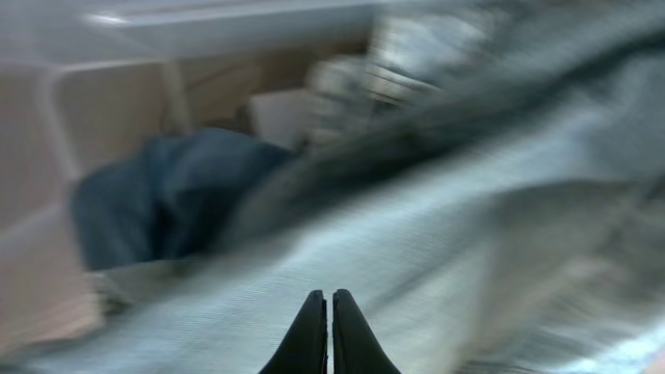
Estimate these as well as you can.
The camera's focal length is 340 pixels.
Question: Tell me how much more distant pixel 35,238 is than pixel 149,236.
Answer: Looks like 50 millimetres.

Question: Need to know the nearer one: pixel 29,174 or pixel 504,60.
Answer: The closer one is pixel 504,60.

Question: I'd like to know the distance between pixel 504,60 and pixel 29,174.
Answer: It comes to 273 millimetres.

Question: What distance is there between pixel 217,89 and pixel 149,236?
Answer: Around 94 millimetres, point to point.

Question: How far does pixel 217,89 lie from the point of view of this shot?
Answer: It's 204 millimetres away.

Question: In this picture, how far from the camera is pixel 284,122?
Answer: Its depth is about 213 millimetres.

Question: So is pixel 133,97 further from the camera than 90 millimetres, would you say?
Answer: yes

